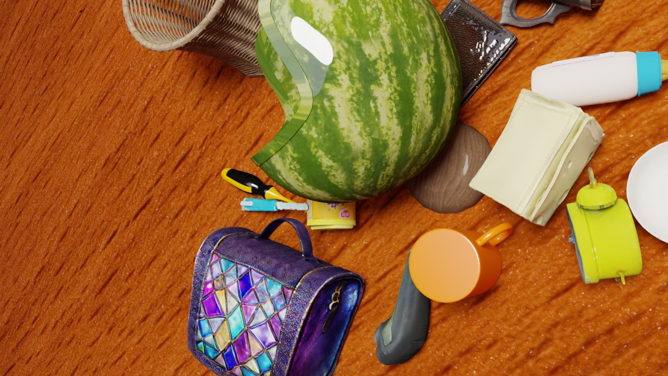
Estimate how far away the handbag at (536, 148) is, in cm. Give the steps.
Edges: (578, 107), (516, 213)
Real size across the view ~ 12.8 cm
Size in the image = sqrt((578 - 516)**2 + (213 - 107)**2) = 123 px
Focal length ~ 480 px
Distance from the camera = focal length * real size / size in the image = 480 * 12.8 / 123 = 50.0 cm
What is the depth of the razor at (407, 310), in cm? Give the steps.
Edges: (409, 255), (384, 364)
Real size across the view ~ 14.0 cm
Size in the image = sqrt((409 - 384)**2 + (364 - 255)**2) = 112 px
Distance from the camera = focal length * real size / size in the image = 480 * 14.0 / 112 = 60.0 cm
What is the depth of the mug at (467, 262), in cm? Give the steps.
Edges: (408, 262), (501, 262)
Real size across the view ~ 10.4 cm
Size in the image = 501 - 408 = 93 px
Distance from the camera = focal length * real size / size in the image = 480 * 10.4 / 93 = 53.7 cm
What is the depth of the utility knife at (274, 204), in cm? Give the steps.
Edges: (240, 204), (307, 205)
Real size across the view ~ 9.9 cm
Size in the image = sqrt((307 - 240)**2 + (205 - 204)**2) = 67 px
Distance from the camera = focal length * real size / size in the image = 480 * 9.9 / 67 = 70.9 cm
